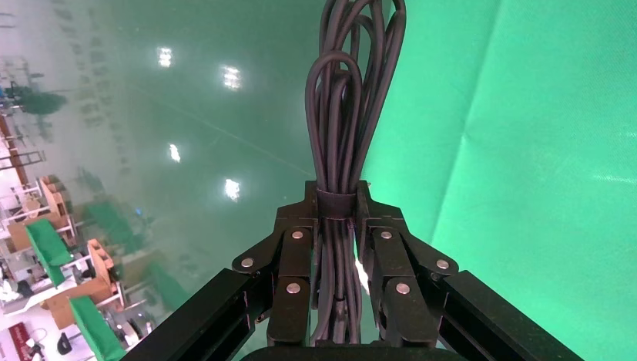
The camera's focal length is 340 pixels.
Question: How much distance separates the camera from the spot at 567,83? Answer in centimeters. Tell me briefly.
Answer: In this image, the depth of the spot at 567,83 is roughly 28.2 cm.

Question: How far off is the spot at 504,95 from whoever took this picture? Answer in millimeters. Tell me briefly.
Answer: The camera sees the spot at 504,95 at a depth of 312 mm.

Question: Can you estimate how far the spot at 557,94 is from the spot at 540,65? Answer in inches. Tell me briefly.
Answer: The spot at 540,65 and the spot at 557,94 are 1.1 in apart.

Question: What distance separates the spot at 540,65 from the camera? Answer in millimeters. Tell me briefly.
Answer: The depth of the spot at 540,65 is 289 mm.

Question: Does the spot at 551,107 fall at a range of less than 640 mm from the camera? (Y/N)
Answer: Y

